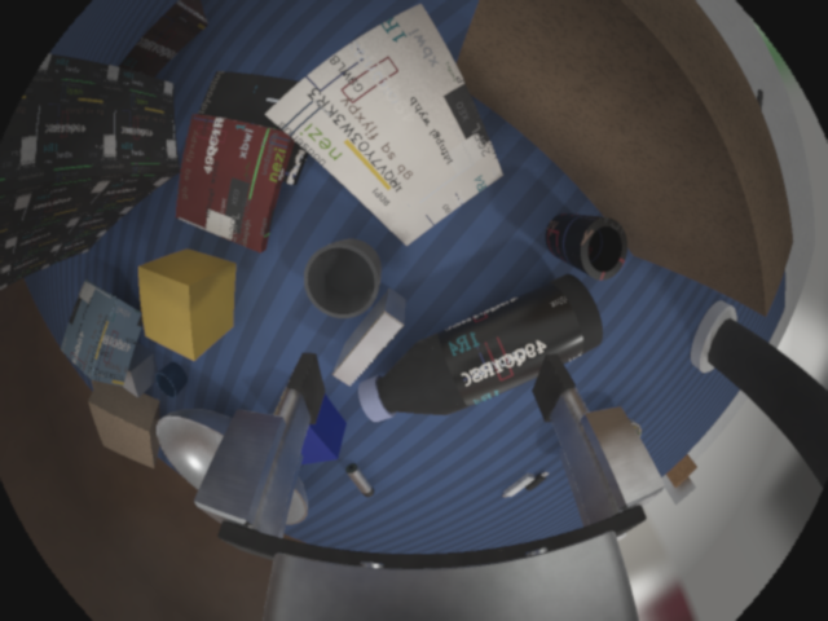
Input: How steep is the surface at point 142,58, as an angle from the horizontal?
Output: ~90°.
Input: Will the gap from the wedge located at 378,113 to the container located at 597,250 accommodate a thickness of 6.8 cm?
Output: No.
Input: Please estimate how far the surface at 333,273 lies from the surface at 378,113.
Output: ~10.4 cm.
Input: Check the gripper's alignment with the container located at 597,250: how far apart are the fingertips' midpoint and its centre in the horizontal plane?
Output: ~11.0 cm.
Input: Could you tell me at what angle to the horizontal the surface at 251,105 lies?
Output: ~0°.
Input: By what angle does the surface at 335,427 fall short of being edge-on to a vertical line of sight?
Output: ~0°.
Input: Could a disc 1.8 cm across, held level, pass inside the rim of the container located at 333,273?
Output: Yes.
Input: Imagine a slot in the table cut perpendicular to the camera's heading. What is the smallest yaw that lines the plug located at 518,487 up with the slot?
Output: ~60°.
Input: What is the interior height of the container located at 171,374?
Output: ~1.7 cm.
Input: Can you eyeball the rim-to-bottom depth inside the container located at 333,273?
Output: ~2.9 cm.
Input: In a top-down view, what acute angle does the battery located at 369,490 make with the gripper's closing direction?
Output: ~74°.
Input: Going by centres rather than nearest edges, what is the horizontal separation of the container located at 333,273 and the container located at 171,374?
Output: ~22.8 cm.
